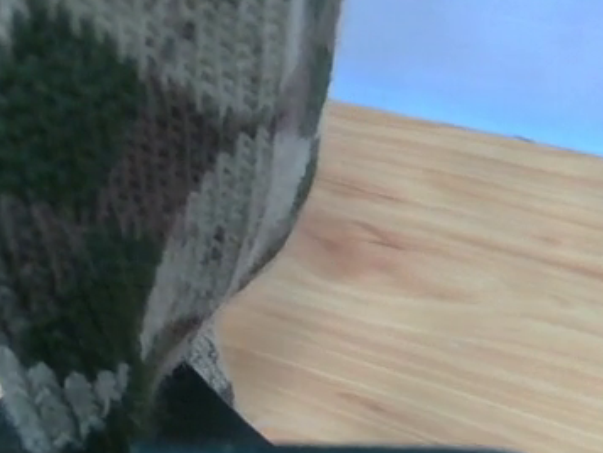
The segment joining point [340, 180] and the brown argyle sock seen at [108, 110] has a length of 495 mm.
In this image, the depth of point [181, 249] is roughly 78 mm.
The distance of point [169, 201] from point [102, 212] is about 10 mm.
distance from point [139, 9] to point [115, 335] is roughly 32 mm
